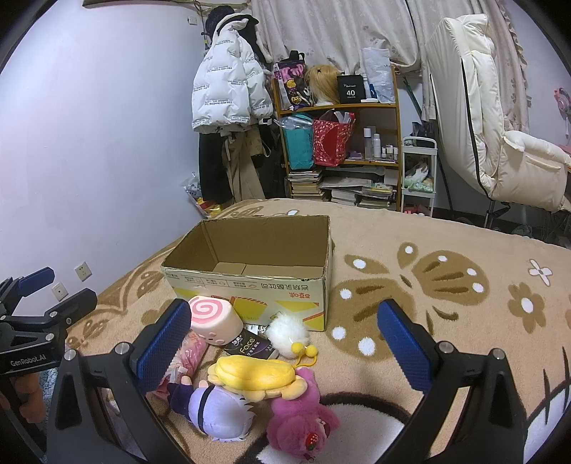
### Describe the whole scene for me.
An open, empty cardboard box sits on a tan patterned blanket, with a group of colourful plush toys in front of it and black gripper arms with blue tips reaching in. Behind the bed are hanging clothes, including a white puffer jacket, and a shelf packed with bags, papers and bottles. A cream padded chair stands at the right, near grey curtains.

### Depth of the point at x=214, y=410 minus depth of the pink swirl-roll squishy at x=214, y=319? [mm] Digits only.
-99

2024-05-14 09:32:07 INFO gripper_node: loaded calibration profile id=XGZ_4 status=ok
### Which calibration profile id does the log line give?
The calibration profile id is XGZ_4.

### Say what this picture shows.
Robot grippers are positioned around a pile of soft toys and an open cardboard box on a patterned blanket in a lived-in room.

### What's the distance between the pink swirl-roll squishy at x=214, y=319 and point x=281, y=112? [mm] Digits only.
1202

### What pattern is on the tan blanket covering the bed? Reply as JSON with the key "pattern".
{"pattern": "butterflies and flowers"}

